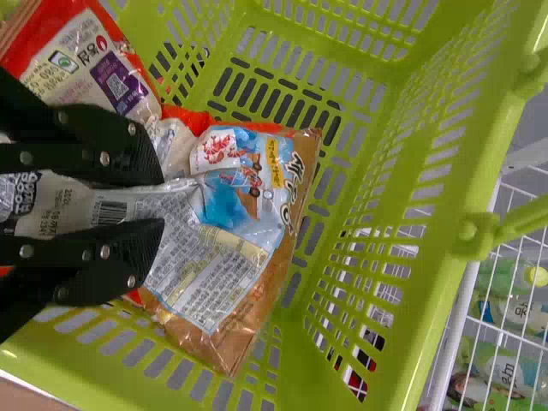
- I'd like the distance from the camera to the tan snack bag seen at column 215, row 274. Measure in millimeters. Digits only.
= 183
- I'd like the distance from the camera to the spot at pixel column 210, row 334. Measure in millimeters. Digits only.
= 183
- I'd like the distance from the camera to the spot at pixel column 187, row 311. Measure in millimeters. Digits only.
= 184
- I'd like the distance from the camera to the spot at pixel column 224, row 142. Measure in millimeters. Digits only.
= 194
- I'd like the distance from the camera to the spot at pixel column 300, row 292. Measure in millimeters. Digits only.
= 302
